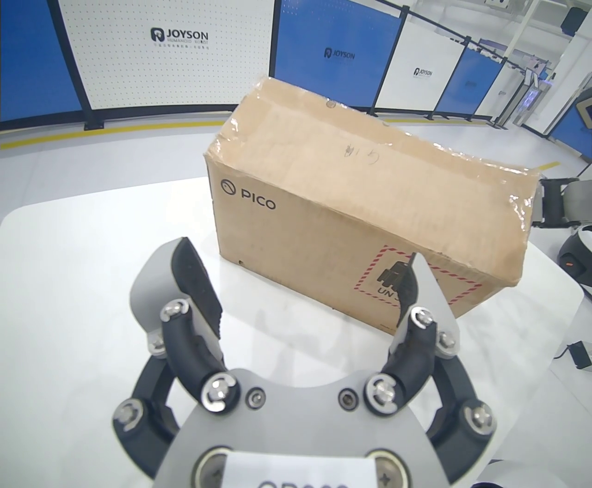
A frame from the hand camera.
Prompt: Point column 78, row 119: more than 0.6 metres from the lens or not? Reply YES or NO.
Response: YES.

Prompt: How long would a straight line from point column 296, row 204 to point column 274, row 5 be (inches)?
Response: About 91 inches.

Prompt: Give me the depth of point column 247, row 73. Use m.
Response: About 1.86 metres.

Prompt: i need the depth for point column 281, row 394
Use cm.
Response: About 6 centimetres.

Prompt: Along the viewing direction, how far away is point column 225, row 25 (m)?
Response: About 1.55 metres.

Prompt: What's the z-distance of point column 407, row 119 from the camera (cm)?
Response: About 322 centimetres.

